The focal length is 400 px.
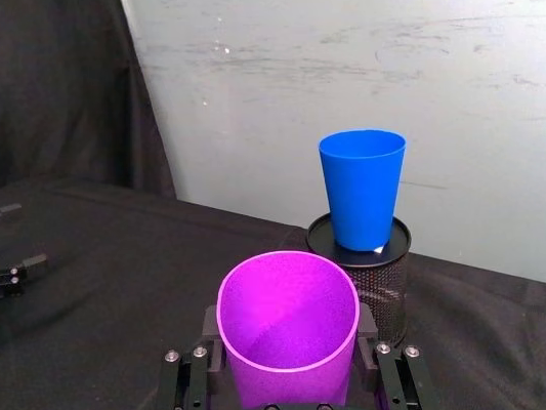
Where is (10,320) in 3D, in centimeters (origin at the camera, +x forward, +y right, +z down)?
(42.8, -28.4, 12.5)

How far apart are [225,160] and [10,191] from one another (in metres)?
0.441

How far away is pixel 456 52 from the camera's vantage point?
22.90 inches

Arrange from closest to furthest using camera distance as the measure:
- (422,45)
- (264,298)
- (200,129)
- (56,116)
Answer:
1. (264,298)
2. (422,45)
3. (56,116)
4. (200,129)

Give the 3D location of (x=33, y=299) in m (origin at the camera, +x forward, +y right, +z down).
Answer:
(0.455, -0.276, 0.109)

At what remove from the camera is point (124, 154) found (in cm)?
94.7

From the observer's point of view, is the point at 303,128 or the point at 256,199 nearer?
the point at 303,128

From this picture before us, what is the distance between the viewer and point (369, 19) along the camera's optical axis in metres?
0.624

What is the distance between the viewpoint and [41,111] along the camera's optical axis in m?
0.760

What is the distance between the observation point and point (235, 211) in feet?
3.296

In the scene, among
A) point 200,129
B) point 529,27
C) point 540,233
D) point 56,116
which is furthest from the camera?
point 200,129

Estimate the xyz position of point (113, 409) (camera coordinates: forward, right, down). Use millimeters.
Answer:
(325, -129, 165)

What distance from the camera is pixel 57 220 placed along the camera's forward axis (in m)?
0.619

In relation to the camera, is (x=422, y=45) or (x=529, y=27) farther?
(x=422, y=45)

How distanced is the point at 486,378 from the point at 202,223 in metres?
0.379

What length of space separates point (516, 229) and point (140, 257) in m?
0.578

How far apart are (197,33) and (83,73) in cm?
24.9

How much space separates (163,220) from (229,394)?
0.316m

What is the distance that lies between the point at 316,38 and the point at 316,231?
0.454 m

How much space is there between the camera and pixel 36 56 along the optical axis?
72.7cm

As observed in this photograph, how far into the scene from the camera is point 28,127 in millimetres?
753

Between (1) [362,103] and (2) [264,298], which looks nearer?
(2) [264,298]

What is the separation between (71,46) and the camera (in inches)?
30.47
